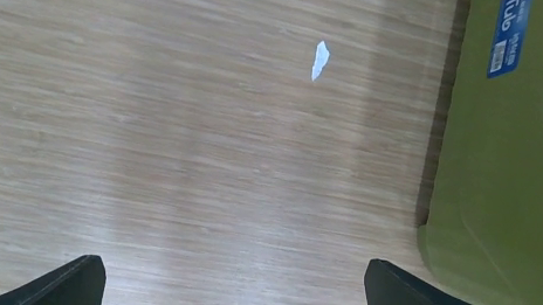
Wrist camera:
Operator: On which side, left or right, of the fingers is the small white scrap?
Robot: That's right.
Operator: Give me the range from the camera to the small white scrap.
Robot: 34 centimetres or so.
